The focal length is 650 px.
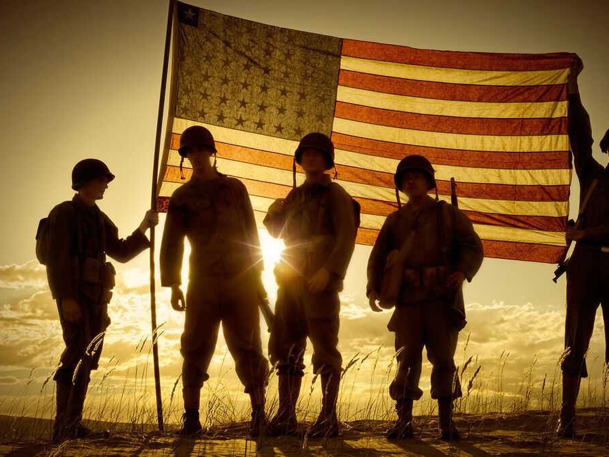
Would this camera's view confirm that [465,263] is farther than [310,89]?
No

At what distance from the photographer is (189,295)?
16.9 feet

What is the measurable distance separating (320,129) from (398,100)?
3.64 ft

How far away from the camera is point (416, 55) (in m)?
8.31

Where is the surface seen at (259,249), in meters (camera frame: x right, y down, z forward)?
(-0.36, 0.17, 5.34)

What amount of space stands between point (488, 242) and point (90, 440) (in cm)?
526

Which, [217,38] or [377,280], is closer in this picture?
[377,280]

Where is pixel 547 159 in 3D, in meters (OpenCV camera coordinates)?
(3.02, -0.85, 8.06)

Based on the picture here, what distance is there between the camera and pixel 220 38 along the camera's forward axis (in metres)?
7.59

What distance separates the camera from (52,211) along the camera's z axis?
5437 millimetres

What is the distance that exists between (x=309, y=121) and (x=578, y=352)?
421 centimetres

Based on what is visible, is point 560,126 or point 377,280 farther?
point 560,126

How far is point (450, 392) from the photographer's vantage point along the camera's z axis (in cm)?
484

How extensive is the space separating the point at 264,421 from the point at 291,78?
4.45m

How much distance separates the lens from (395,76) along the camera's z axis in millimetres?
8262

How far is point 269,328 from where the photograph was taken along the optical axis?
17.0 ft

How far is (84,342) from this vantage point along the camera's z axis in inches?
205

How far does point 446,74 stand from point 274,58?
2215mm

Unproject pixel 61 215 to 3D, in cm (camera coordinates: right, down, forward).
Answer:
(-197, -11, 533)

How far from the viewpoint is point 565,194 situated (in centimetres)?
803

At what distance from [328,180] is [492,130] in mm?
3707
